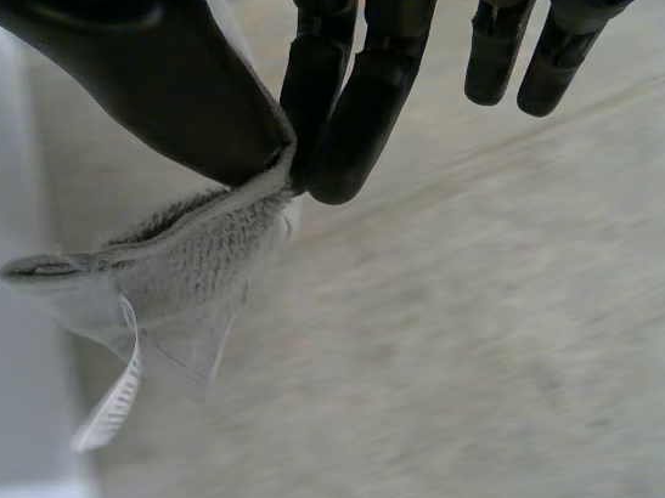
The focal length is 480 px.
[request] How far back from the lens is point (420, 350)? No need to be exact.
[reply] 24 inches
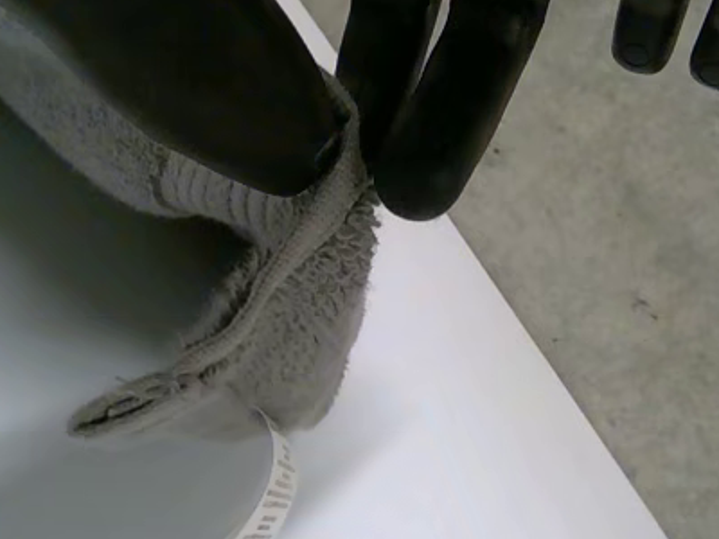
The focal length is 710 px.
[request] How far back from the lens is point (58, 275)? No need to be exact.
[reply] 12 inches
